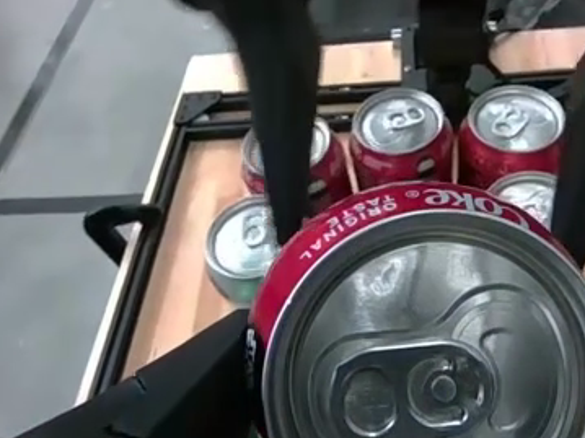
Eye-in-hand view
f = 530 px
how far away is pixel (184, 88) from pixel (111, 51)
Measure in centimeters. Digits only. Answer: 191.0
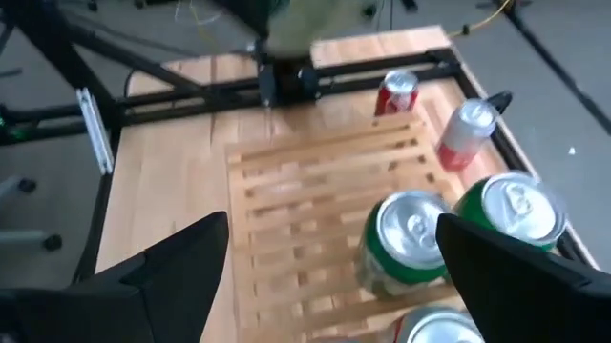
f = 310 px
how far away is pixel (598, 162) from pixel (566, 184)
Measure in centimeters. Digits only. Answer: 23.7
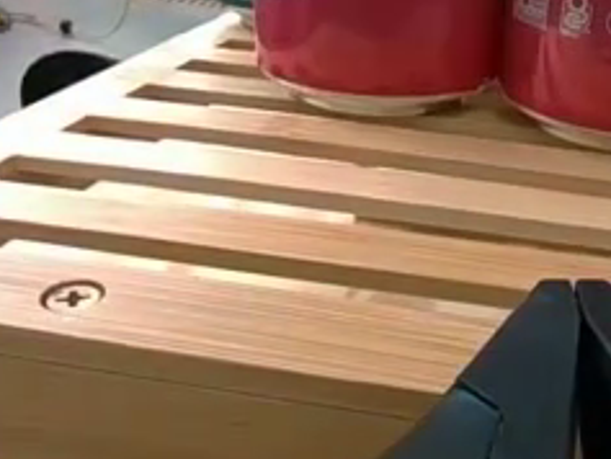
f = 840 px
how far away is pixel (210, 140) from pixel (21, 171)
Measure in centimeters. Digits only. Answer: 3.8
